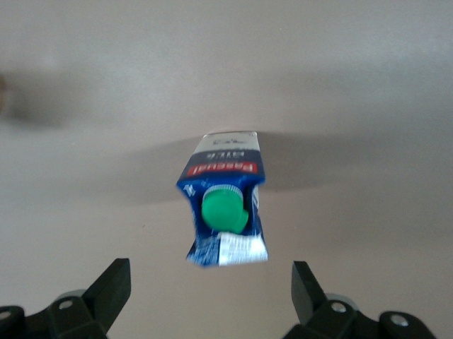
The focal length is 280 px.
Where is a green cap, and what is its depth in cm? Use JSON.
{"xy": [224, 215], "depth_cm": 19.9}
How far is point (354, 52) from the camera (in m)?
0.34
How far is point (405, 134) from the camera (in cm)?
37.2
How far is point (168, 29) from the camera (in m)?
0.34
